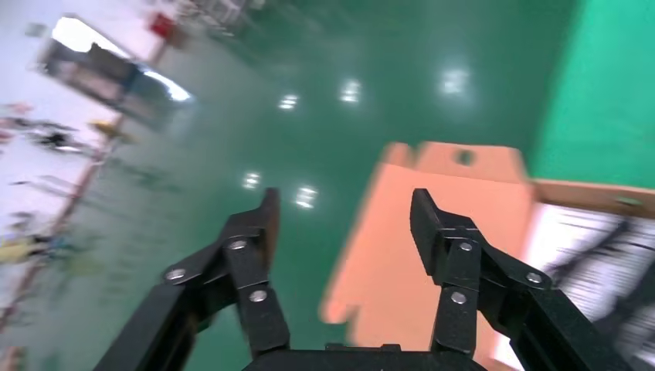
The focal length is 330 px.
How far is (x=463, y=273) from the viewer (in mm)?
100

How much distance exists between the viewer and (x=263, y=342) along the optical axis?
0.078 m
